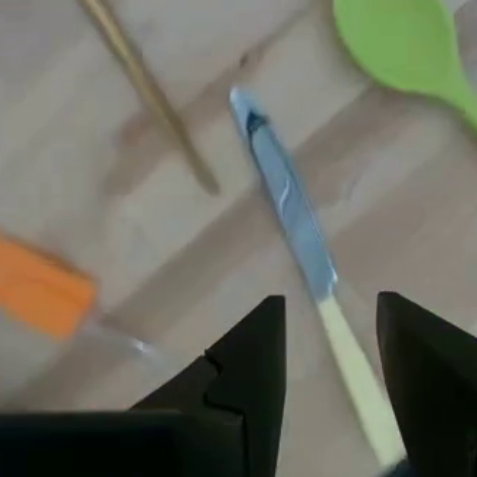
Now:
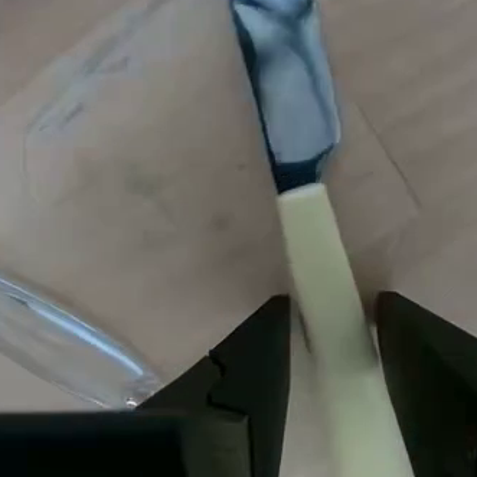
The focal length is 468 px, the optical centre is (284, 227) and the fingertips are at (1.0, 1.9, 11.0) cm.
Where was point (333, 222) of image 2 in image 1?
[347, 326]
